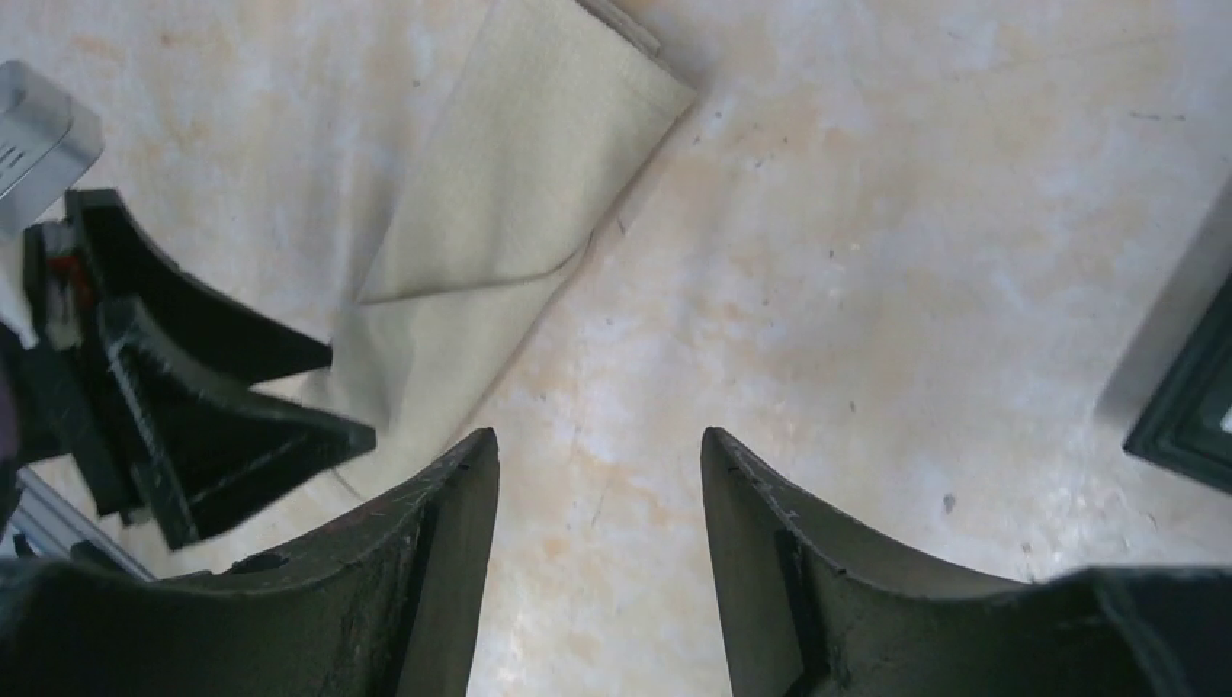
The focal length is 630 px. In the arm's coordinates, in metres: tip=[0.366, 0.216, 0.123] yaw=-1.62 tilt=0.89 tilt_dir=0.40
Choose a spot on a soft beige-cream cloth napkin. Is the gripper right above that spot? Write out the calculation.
Soft beige-cream cloth napkin: at (567, 100)
Spot straight below the gripper: (734, 384)
Error right in the picture ≈ -0.062 m
Error up in the picture ≈ 0.109 m
Picture right, in the arm's axes = (cos(yaw), sin(yaw)) = (cos(-1.62), sin(-1.62)) = (-0.049, -0.999)
Picture up, in the arm's axes = (-sin(yaw), cos(yaw)) = (0.999, -0.049)
Move = error right × picture right + error up × picture up = -0.062 × (-0.049, -0.999) + 0.109 × (0.999, -0.049) = (0.112, 0.057) m
Goal = tip + move = (0.366, 0.216) + (0.112, 0.057) = (0.478, 0.273) m
Length of the move = √(0.112² + 0.057²) = 0.126 m
Lined up (within 0.02 m)? 0.126 ≥ 0.02, so no
